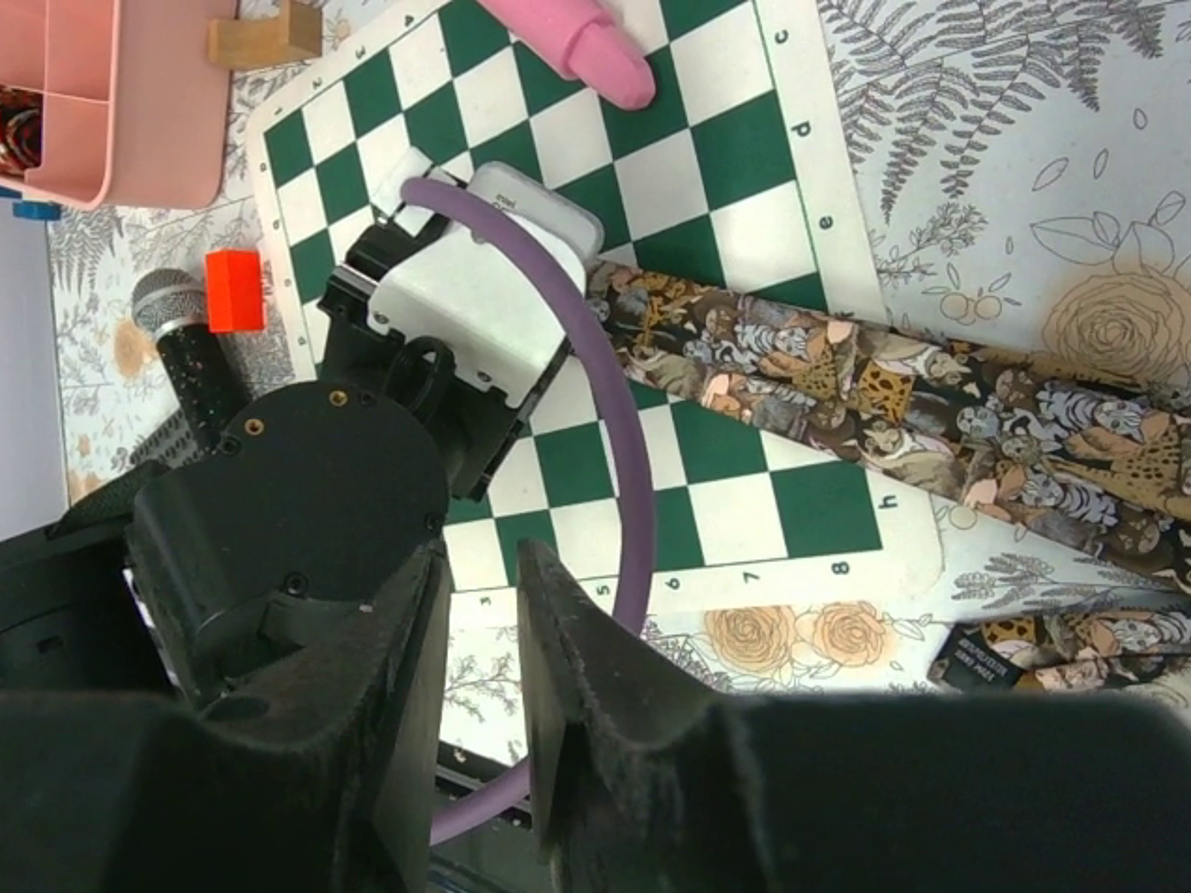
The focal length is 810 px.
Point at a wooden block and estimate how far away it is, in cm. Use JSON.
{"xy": [248, 42], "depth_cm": 47.9}
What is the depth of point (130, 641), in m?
0.231
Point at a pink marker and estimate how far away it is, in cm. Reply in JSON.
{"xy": [579, 42], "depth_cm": 33.6}
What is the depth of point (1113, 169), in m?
0.259
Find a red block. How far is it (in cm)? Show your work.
Position in the image: (231, 263)
Edges: (230, 249), (237, 329)
Apparent span = √((237 - 230)² + (329 - 249)²) = 80 px
Actual span ≈ 5.0 cm
Distance = focal length × actual span / apparent span = 810 × 5.0 / 80 = 50.6 cm
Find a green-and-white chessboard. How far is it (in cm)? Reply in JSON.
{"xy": [712, 176], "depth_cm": 33.7}
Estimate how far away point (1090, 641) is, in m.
0.271
